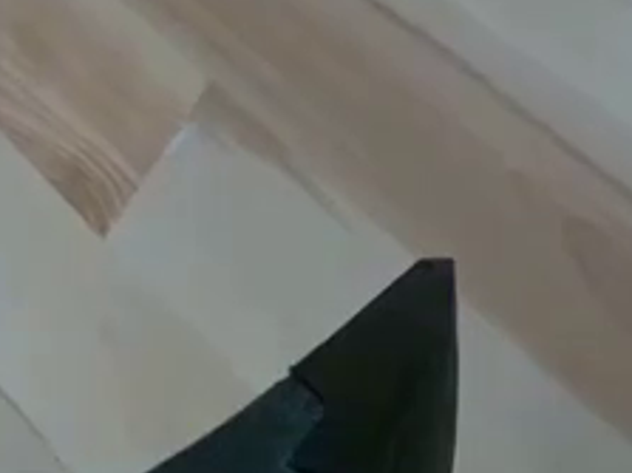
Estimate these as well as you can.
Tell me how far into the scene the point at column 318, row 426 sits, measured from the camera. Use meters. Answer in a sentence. Seen from the camera, the point at column 318, row 426 lies at a depth of 0.069 m.
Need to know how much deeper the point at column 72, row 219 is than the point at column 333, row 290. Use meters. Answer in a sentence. The point at column 72, row 219 sits deeper in the scene than the point at column 333, row 290, by 0.034 m.
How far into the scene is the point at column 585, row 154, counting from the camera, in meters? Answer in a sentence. From the viewpoint of this photo, the point at column 585, row 154 is 0.162 m away.
